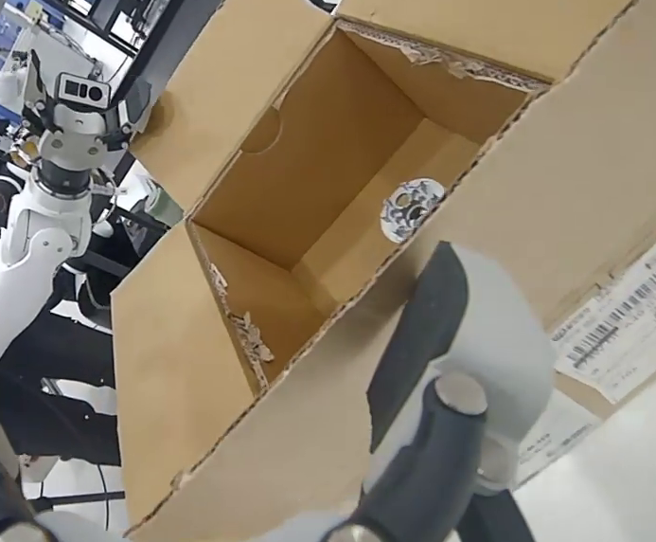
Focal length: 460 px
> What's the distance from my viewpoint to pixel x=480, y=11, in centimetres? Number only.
27.9
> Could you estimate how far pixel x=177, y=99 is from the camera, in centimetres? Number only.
45.2
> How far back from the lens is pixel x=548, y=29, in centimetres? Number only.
24.7
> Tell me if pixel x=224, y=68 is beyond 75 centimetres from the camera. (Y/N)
N
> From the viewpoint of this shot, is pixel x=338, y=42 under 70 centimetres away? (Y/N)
Y
